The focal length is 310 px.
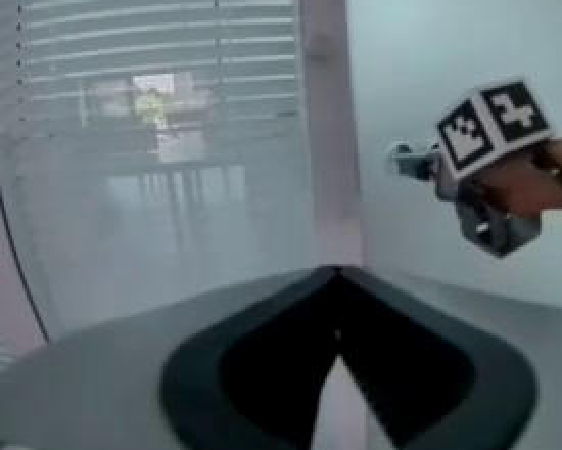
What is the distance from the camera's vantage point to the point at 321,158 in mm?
335

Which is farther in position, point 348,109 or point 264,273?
point 264,273

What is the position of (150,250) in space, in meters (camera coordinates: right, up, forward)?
(-0.152, -0.035, 0.365)

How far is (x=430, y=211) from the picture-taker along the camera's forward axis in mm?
422

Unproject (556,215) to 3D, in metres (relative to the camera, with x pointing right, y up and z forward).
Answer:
(0.487, -0.022, 0.439)

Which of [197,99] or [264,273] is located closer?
[197,99]

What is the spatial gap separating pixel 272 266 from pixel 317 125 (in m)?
0.178

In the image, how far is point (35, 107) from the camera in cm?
28.4

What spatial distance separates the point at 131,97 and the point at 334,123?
0.224 m

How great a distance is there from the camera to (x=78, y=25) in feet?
0.841

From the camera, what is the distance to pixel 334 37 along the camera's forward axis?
0.281 metres

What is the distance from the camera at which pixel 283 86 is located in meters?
0.305

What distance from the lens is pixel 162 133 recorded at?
0.316m

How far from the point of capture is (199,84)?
298 mm

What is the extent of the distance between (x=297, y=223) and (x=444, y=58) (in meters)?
0.291

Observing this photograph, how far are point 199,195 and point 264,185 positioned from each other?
0.243 ft

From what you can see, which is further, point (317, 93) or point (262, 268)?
point (262, 268)

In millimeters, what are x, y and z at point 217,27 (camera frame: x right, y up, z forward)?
(-73, 201, 274)

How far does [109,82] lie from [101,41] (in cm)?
4.6

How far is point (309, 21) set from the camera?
27.3cm

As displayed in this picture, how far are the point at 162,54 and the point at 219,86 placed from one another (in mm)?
72
